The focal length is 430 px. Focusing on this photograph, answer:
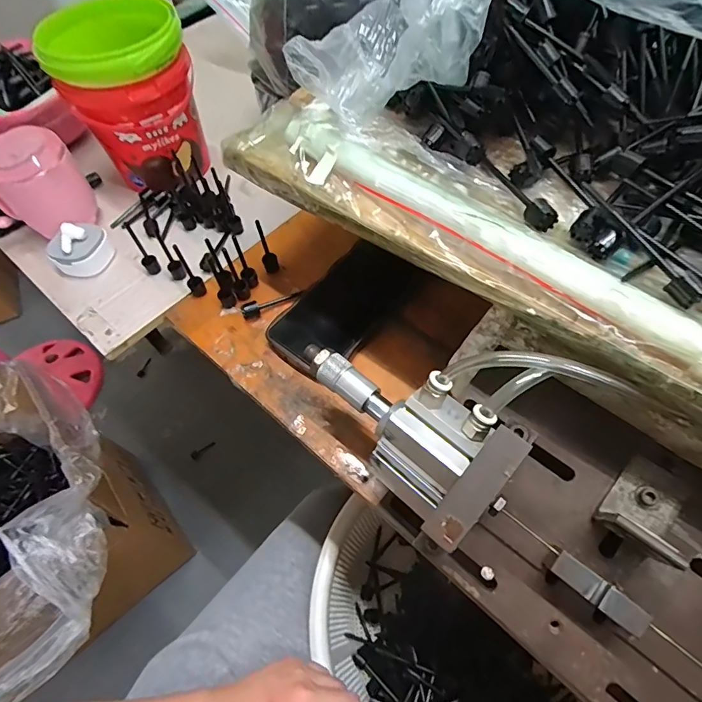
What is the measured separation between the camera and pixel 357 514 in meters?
0.493

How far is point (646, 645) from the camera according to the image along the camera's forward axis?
243 mm

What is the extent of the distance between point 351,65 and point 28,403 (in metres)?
0.756

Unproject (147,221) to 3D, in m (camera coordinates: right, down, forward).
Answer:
(-0.226, -0.144, 0.487)

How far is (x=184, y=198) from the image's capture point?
50.4 centimetres

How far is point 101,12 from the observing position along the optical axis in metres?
0.444

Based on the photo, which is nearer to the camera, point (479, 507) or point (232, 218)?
point (479, 507)

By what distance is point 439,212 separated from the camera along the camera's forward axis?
267mm

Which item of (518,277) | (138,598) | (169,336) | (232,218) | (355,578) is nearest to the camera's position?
(518,277)

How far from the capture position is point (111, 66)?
396 mm

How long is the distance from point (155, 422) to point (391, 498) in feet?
3.328

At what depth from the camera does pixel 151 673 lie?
16.46 inches

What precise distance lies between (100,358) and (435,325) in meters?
1.142

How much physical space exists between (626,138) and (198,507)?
103.9cm

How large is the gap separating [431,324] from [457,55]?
21.4 centimetres

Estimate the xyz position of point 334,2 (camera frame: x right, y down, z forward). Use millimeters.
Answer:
(-14, -306, 382)

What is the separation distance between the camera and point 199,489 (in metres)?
1.038

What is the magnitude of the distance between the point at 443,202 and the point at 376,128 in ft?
0.288

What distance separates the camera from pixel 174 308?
1.415 feet

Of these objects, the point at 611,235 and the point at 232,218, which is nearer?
the point at 611,235

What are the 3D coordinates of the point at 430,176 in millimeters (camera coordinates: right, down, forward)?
(54, -118, 293)

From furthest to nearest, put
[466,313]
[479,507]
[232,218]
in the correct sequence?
[232,218], [466,313], [479,507]

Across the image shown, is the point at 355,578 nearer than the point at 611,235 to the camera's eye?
No
